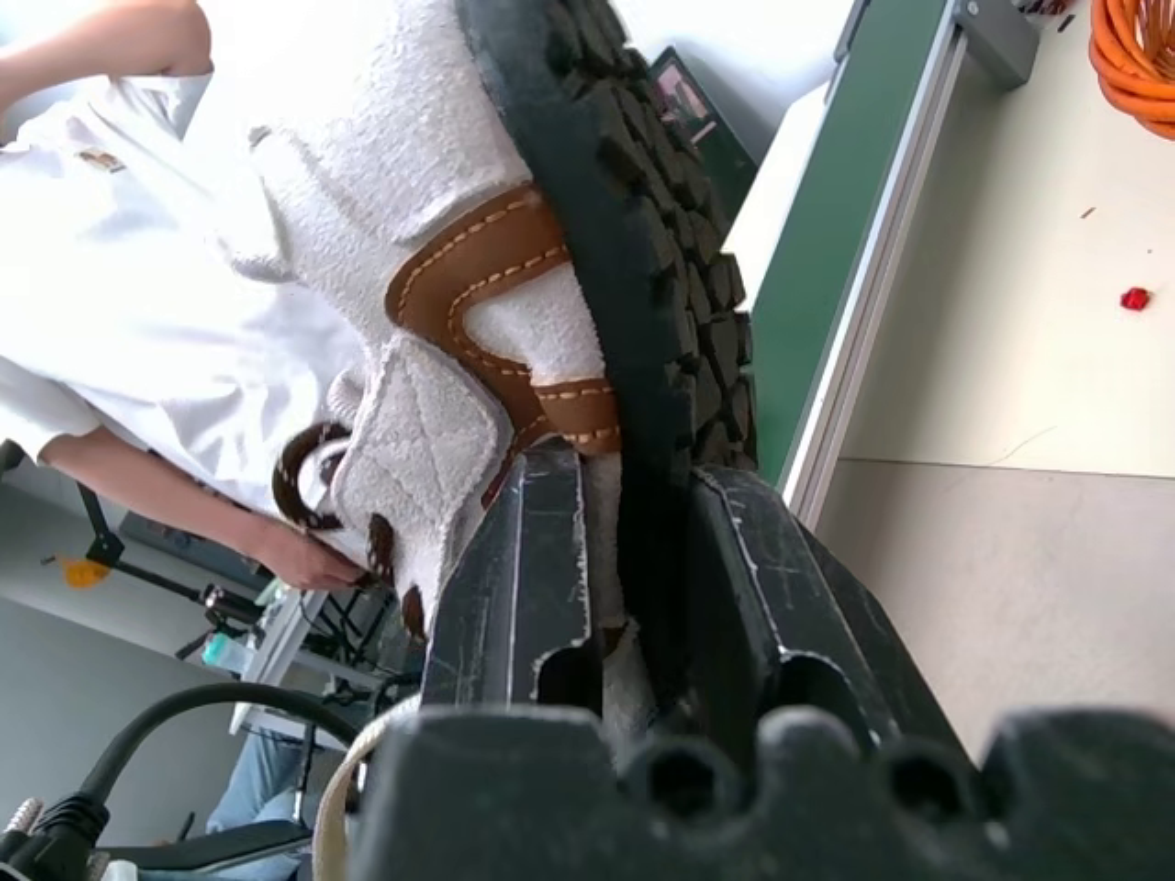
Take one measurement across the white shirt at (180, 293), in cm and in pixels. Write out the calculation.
Physical size ≈ 43.4 cm
Edge pixels: (180, 79), (180, 467)
Apparent size = 467 − 79 = 388 px
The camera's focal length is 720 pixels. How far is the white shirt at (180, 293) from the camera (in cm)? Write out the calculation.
Distance = focal length × physical size ÷ apparent size = 720 × 43.4 ÷ 388 = 80.5 cm
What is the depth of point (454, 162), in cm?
7.9
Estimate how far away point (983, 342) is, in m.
0.35
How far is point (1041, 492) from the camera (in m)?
0.28
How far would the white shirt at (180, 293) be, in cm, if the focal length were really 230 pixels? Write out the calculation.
Distance = focal length × physical size ÷ apparent size = 230 × 43.4 ÷ 388 = 25.7 cm
